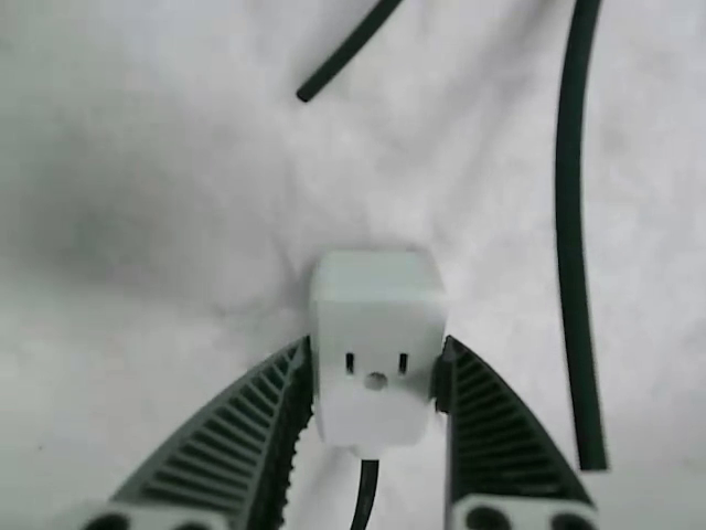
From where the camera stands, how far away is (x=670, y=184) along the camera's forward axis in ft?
0.321

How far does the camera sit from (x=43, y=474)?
0.160 metres

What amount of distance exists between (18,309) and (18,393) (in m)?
0.032

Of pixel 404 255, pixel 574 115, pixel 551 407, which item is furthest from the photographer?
pixel 551 407

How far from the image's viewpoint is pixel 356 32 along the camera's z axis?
0.084 meters

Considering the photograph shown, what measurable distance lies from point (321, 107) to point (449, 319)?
0.058m

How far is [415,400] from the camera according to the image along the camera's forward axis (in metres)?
0.120

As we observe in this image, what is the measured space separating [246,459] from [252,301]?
41 millimetres

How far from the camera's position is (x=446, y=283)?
113 millimetres

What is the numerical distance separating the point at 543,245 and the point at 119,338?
0.341 feet

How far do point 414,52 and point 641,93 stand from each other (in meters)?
0.041

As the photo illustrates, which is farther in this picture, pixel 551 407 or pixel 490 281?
pixel 551 407

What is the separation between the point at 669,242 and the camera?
0.344 ft

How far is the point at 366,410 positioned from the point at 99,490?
0.104 meters

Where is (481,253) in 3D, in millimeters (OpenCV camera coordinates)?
(28, -3, 108)

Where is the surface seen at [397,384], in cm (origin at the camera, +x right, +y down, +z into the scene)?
(1.1, 2.8, 11.7)

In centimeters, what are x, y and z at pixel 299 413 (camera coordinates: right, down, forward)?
(-1.1, 3.1, 10.7)

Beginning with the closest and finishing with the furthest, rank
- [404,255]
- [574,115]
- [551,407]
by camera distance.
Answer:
[574,115] < [404,255] < [551,407]

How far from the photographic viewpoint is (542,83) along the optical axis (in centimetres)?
8.8

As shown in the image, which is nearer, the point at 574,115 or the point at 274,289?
the point at 574,115

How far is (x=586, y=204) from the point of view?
0.101 meters

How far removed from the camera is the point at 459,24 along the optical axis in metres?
0.084
